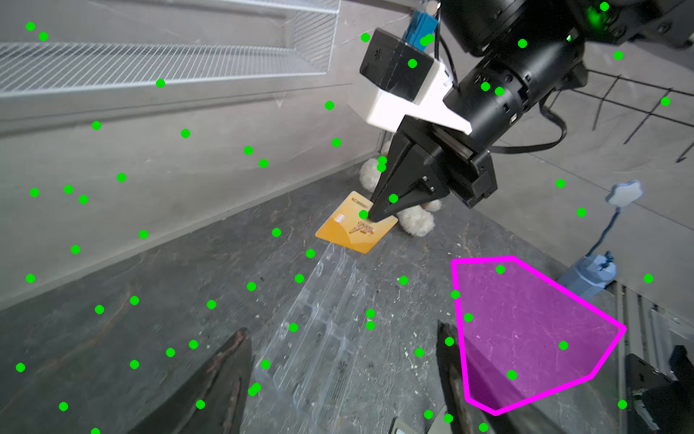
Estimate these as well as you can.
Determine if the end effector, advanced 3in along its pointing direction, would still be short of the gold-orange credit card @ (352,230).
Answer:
yes
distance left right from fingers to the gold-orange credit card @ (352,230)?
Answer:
right 0.3in
